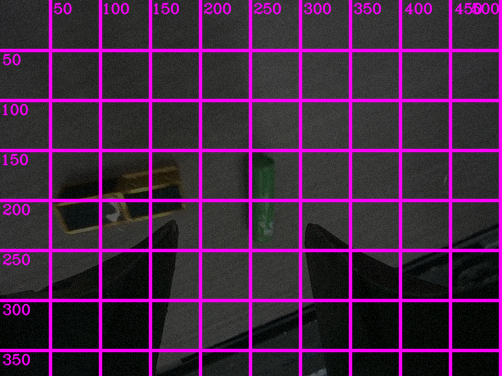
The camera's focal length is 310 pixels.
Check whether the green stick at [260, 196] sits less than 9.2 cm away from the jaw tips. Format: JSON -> {"result": true}
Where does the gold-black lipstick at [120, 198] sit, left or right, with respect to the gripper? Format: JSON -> {"result": "left"}
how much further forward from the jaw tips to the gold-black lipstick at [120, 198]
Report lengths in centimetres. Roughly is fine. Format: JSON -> {"result_cm": 3}
